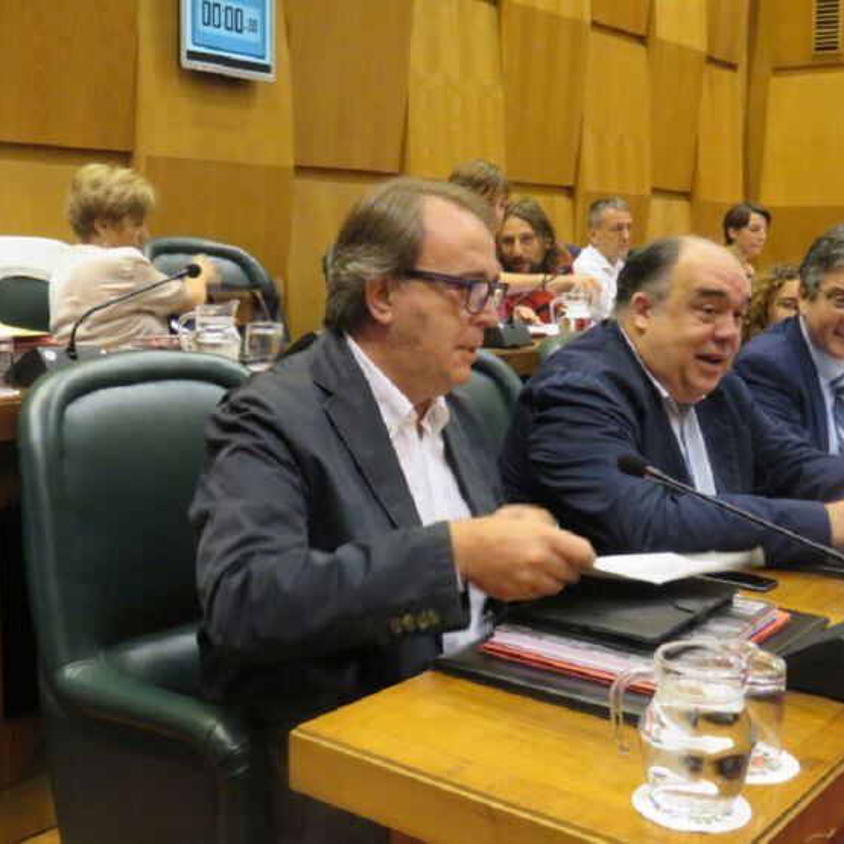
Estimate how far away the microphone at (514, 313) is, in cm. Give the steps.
Edge pixels: (535, 274), (510, 349)
Actual span across the line of sight ≈ 21.5 cm
Span in the image = sqrt((535 - 510)^2 + (349 - 274)^2) = 79 px
Focal length ≈ 1200 px
Depth = focal length * actual span / span in the image = 1200 * 21.5 / 79 = 326.6 cm
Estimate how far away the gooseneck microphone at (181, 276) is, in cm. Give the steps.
Edge pixels: (64, 353), (198, 263)
Actual span across the line of sight ≈ 27.4 cm
Span in the image = sqrt((198 - 64)^2 + (353 - 263)^2) = 161 px
Depth = focal length * actual span / span in the image = 1200 * 27.4 / 161 = 204.2 cm
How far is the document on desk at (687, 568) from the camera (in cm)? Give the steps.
Edge pixels: (592, 567), (762, 564)
Actual span across the line of sight ≈ 18.4 cm
Span in the image = sqrt((762 - 592)^2 + (567 - 564)^2) = 170 px
Depth = focal length * actual span / span in the image = 1200 * 18.4 / 170 = 129.9 cm
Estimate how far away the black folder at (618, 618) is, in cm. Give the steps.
Edge pixels: (504, 608), (715, 613)
Actual span across the line of sight ≈ 22.0 cm
Span in the image = sqrt((715 - 504)^2 + (613 - 608)^2) = 211 px
Depth = focal length * actual span / span in the image = 1200 * 22.0 / 211 = 125.1 cm
